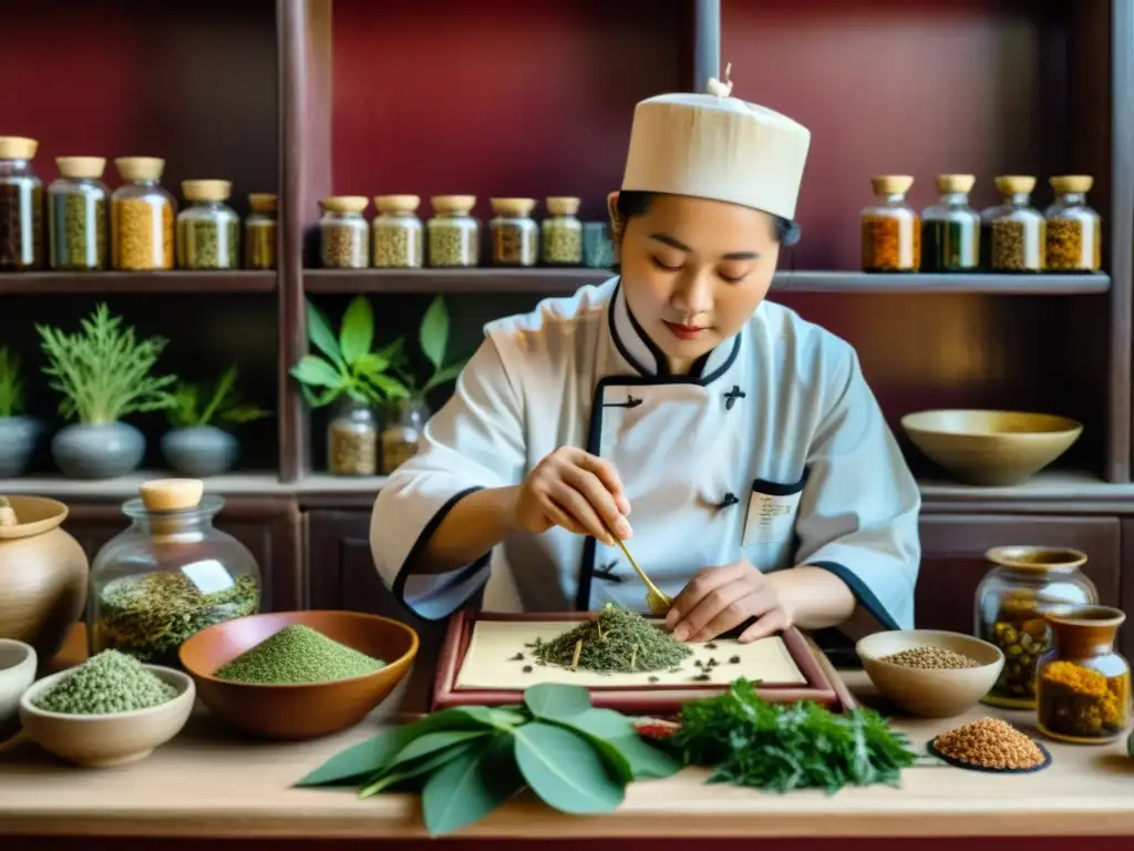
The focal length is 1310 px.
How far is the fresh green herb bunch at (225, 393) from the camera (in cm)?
317.8
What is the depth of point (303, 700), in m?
1.426
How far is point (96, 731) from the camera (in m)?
1.338
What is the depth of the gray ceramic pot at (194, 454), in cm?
312.7
